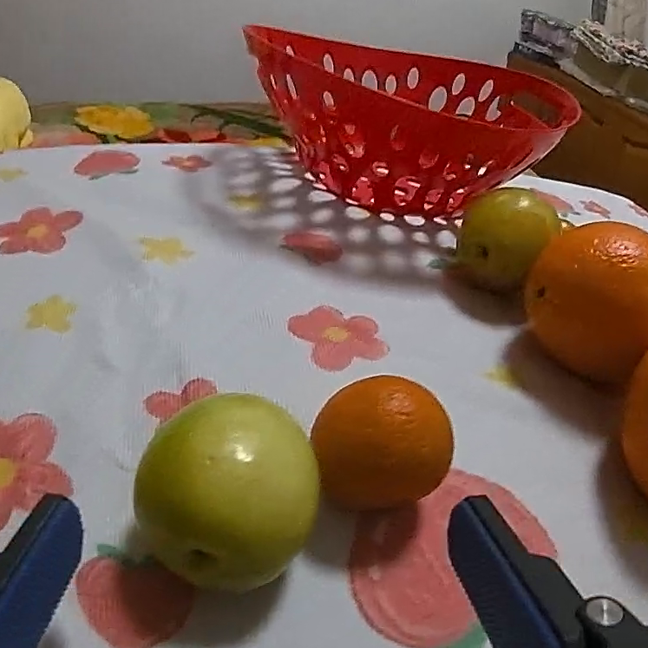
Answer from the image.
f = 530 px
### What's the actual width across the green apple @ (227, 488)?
47 mm

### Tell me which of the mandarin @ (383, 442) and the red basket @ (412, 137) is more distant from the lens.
the red basket

